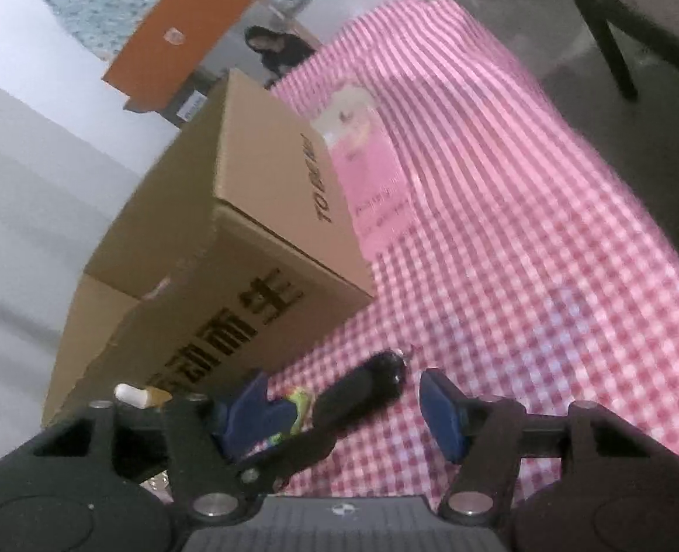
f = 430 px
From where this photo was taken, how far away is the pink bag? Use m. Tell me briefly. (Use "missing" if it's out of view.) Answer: About 0.321 m from the camera.
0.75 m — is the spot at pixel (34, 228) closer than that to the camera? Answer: Nope.
